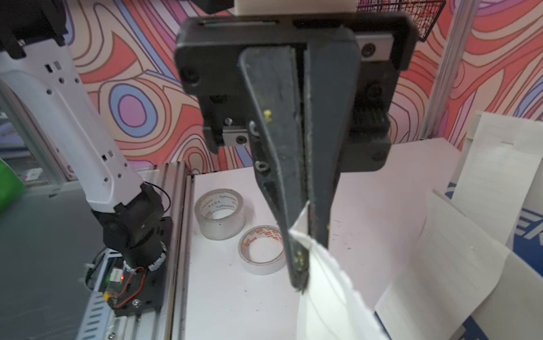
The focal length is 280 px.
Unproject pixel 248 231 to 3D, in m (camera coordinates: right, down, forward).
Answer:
(-0.044, 0.113, 0.535)

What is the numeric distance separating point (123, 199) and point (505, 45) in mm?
812

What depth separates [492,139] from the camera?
32.7cm

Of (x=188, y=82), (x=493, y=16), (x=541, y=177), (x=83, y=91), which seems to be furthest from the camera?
(x=493, y=16)

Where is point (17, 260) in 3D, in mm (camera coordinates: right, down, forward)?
(-471, 161, 543)

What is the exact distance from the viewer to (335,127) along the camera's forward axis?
0.11 meters

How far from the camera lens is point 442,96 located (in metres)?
0.78

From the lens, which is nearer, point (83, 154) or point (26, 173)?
point (83, 154)

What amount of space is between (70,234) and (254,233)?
37.6 cm

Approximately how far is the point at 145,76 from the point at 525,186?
0.70 meters

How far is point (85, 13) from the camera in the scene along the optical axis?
593mm

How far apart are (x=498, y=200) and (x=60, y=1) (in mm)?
543

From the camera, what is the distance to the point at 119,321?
0.43 m

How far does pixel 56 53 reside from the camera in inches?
13.55

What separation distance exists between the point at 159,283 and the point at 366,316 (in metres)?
0.49

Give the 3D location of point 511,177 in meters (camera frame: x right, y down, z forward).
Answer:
(0.287, 0.008, 0.314)

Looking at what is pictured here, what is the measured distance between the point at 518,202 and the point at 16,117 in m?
0.90

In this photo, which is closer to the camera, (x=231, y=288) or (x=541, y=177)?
(x=541, y=177)

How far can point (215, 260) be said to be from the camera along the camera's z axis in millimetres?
513

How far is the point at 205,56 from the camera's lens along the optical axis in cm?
12.7

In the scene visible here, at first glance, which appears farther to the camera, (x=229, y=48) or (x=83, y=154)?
(x=83, y=154)

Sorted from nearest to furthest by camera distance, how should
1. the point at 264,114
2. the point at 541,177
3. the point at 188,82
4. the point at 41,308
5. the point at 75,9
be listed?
1. the point at 264,114
2. the point at 188,82
3. the point at 541,177
4. the point at 41,308
5. the point at 75,9

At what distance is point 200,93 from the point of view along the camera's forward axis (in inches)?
5.39
